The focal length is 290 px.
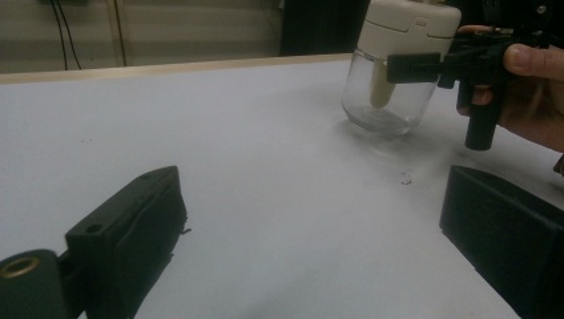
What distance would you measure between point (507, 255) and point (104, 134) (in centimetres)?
27.4

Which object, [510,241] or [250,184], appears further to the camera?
[250,184]

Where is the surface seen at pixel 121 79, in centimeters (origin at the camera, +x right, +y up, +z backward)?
(-19.0, 9.5, -33.9)

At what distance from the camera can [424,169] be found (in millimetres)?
279

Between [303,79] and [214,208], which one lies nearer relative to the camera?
[214,208]

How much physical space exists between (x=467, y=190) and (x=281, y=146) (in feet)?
0.65

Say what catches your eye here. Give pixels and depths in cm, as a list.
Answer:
- jar [405,32]: 23.7 cm

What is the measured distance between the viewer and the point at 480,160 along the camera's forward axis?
0.31 meters

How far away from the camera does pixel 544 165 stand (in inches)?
12.83

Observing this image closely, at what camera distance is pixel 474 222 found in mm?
81

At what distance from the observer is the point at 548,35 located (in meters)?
0.23

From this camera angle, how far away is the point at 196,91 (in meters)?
0.34

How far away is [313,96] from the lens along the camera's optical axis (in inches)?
15.23

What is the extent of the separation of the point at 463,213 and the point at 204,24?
64.39 inches

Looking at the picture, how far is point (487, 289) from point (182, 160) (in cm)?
22.7

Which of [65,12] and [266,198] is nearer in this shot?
[266,198]

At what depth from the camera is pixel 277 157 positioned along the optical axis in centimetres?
25.7

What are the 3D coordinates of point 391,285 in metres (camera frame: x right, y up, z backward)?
(0.064, -0.073, -0.167)
